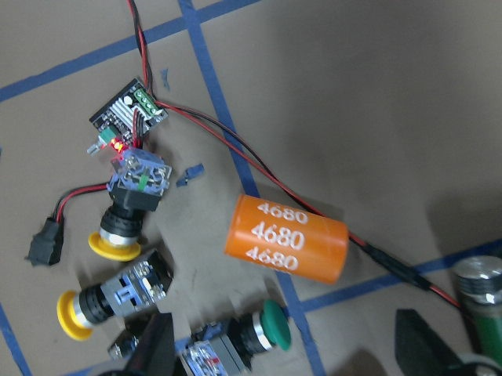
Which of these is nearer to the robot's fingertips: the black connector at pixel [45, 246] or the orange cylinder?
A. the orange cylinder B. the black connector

A.

